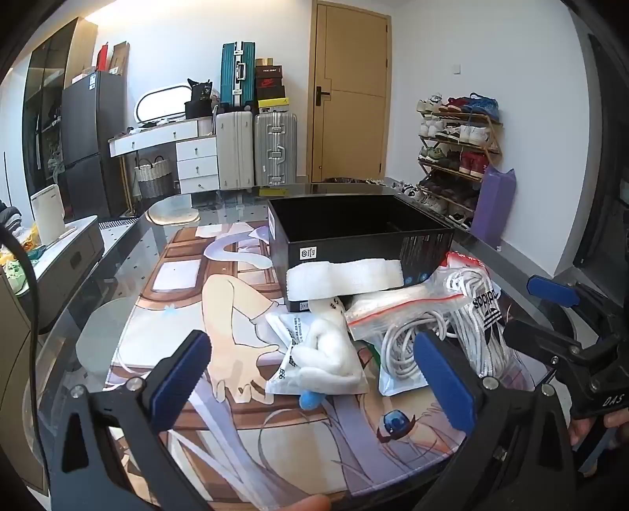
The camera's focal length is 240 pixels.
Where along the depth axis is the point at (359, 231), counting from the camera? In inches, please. about 11.3 in
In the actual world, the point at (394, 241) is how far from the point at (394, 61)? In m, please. about 2.550 m
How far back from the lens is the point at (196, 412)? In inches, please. about 4.3 in
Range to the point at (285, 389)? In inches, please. about 4.9 in
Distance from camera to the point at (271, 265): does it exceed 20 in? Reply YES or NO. NO
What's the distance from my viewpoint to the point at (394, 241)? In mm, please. about 180 mm
